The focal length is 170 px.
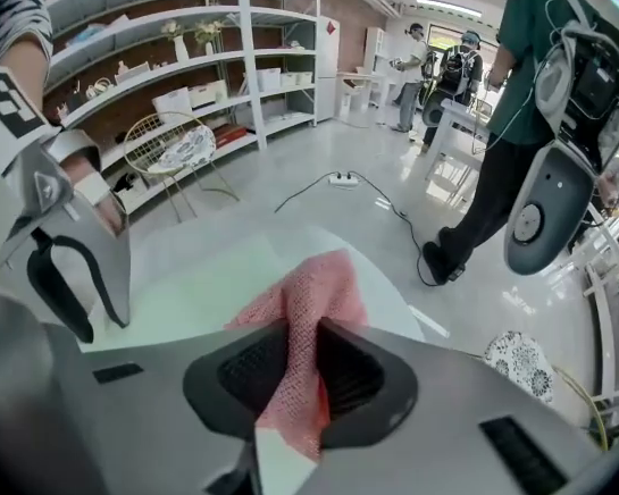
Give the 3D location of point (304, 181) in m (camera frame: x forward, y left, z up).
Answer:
(1.380, 0.036, 0.561)

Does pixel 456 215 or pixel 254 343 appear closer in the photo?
pixel 254 343

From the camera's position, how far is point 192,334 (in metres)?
0.122

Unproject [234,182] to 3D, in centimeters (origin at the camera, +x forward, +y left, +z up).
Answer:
(135.5, 65.6, 56.6)

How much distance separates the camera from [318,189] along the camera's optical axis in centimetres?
132.4

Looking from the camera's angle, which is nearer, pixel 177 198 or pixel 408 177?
pixel 177 198

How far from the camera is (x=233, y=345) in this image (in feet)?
0.214

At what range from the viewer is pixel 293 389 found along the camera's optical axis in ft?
0.300

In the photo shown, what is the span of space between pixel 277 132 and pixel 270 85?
67.5 cm

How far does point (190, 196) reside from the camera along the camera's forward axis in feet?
4.070

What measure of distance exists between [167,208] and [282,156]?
1190mm

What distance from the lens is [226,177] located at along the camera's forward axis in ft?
4.557

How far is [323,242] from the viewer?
0.226m

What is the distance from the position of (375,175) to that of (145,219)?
6.802 ft

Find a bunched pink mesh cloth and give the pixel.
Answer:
(312,288)

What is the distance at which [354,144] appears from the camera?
5.919 ft

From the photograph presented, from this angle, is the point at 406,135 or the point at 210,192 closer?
the point at 210,192

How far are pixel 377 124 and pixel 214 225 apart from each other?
3.128 meters
